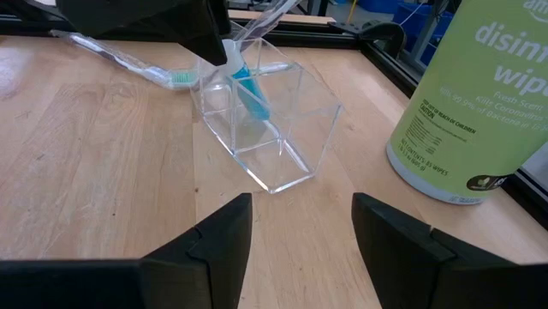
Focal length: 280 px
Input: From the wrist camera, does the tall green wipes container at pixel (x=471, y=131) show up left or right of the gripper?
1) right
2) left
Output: 1
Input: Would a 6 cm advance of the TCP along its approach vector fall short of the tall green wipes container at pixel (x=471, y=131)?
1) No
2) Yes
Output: 2
